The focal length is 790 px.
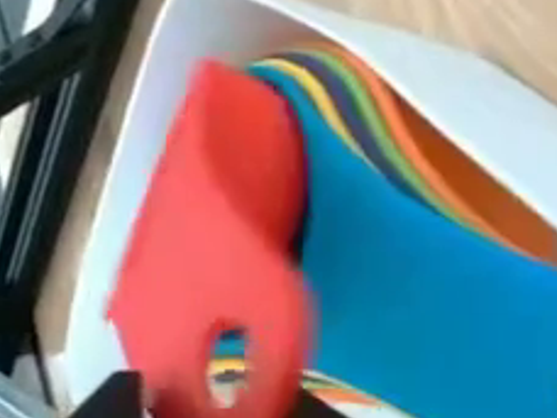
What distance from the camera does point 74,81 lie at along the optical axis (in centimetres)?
43.2

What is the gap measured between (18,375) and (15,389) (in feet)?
0.17

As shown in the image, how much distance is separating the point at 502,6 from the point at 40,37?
269 millimetres

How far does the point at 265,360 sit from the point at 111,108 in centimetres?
35.9

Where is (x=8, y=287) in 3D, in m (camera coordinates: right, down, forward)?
(-0.189, 0.054, 0.532)

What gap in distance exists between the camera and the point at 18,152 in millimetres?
521

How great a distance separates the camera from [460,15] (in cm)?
22.7

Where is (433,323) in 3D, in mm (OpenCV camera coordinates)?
(23, 18, 131)

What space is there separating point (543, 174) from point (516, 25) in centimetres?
7.4

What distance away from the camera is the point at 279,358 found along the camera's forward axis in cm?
9.2

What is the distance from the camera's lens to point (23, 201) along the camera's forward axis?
1.716 ft

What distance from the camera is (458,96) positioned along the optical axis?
17.0cm

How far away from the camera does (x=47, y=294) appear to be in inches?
20.57

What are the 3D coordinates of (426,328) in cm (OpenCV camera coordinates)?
(2.2, 1.9, 13.1)

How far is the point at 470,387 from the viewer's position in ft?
0.42

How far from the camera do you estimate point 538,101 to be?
20.1 cm
